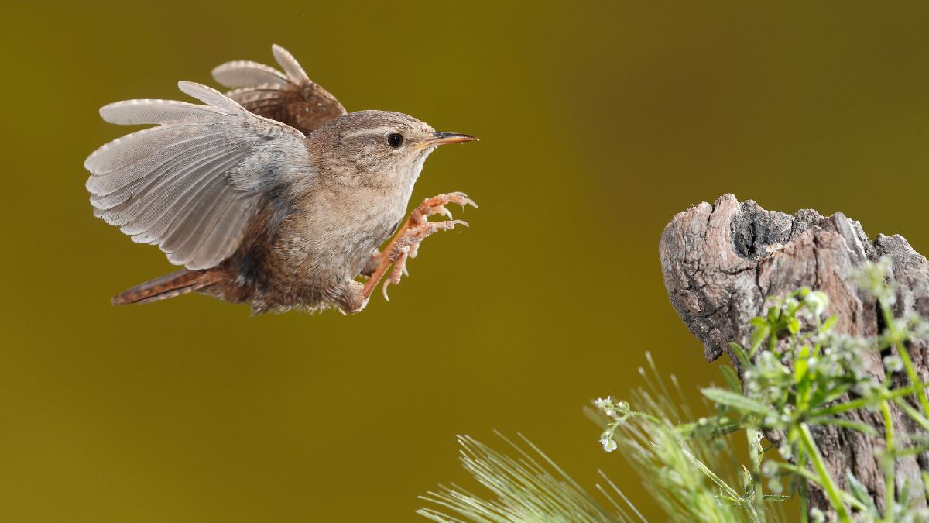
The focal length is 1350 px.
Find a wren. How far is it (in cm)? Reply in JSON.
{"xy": [269, 190], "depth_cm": 29.4}
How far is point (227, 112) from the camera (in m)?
0.28
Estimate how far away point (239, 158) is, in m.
0.29
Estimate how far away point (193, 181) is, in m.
0.28
